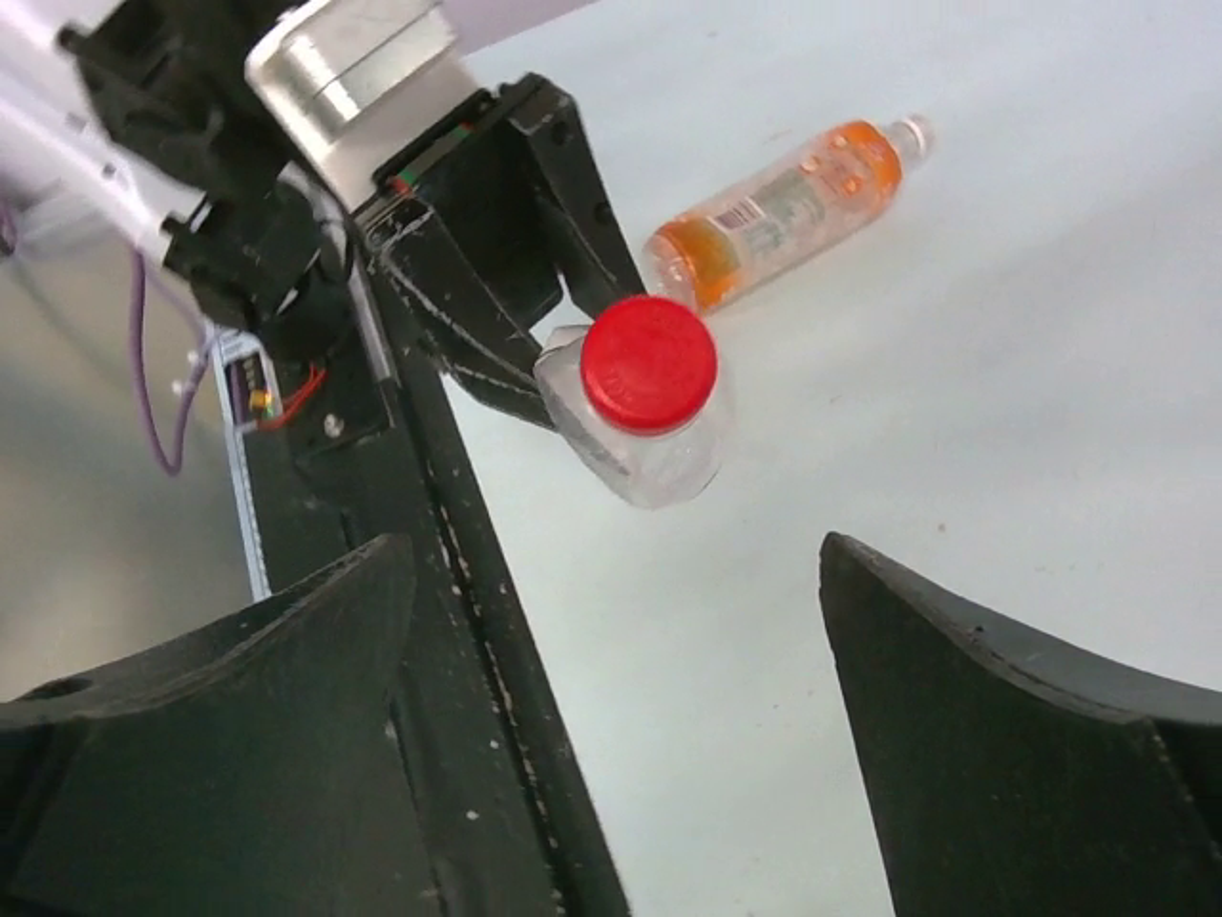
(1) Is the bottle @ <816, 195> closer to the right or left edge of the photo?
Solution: right
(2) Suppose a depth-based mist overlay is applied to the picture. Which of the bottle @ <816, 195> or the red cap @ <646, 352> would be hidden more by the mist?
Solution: the bottle
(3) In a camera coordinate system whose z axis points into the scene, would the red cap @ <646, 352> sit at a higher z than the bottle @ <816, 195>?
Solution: no
